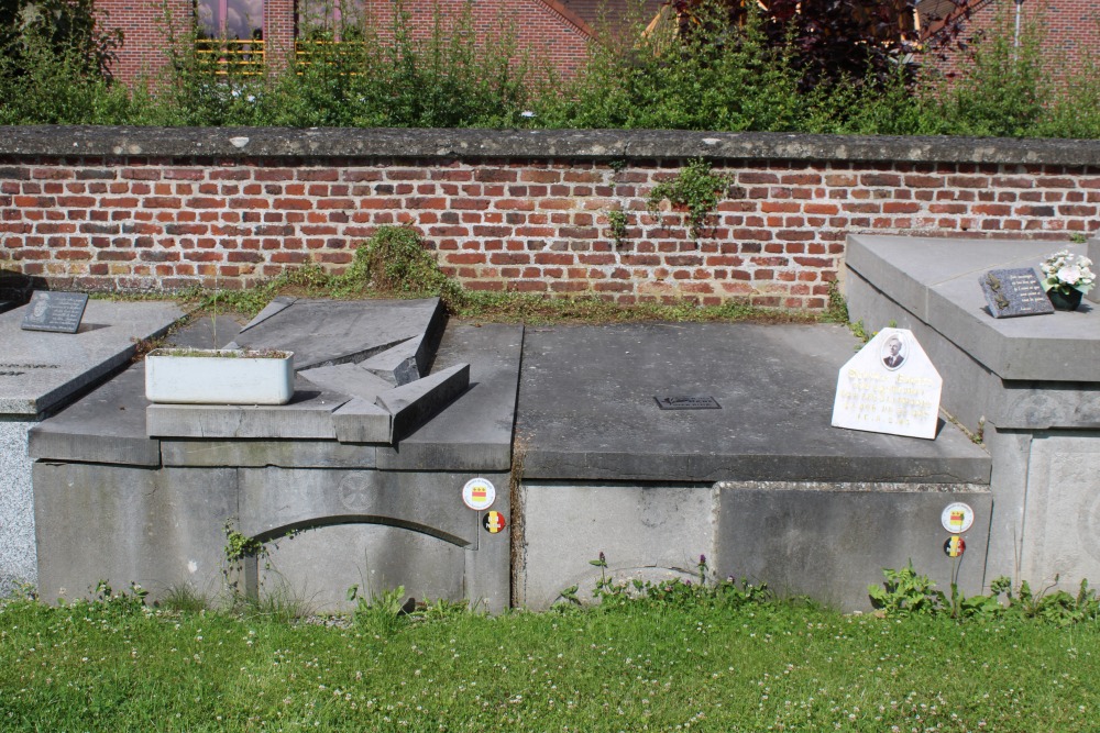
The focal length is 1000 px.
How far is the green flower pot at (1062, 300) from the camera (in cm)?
457.4
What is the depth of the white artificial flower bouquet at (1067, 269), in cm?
453.5
